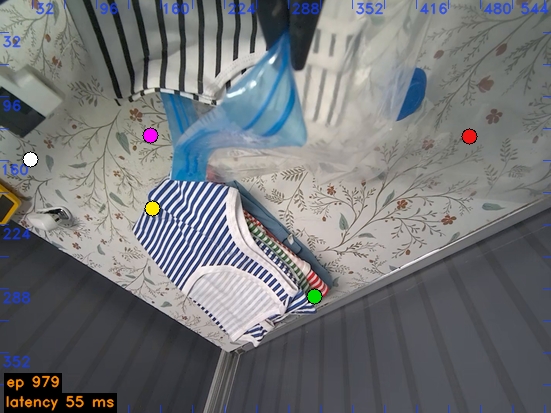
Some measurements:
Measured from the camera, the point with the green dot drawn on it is 42 centimeters away.
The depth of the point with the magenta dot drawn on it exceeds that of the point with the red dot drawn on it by 7 centimeters.
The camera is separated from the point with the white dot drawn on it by 44 centimeters.
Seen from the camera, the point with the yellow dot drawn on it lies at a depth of 39 centimeters.
